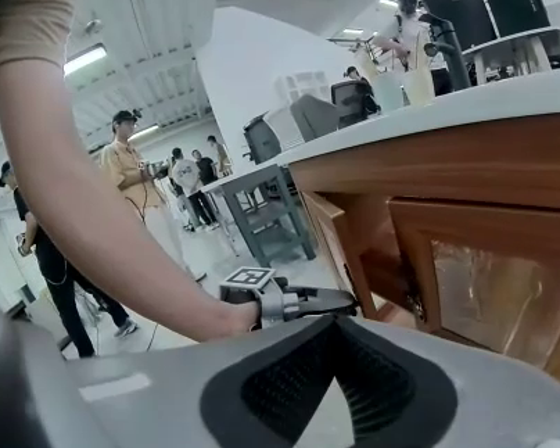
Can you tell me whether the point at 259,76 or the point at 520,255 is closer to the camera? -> point at 520,255
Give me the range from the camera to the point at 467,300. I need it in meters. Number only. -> 0.19
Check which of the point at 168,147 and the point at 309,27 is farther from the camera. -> point at 309,27
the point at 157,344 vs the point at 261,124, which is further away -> point at 261,124
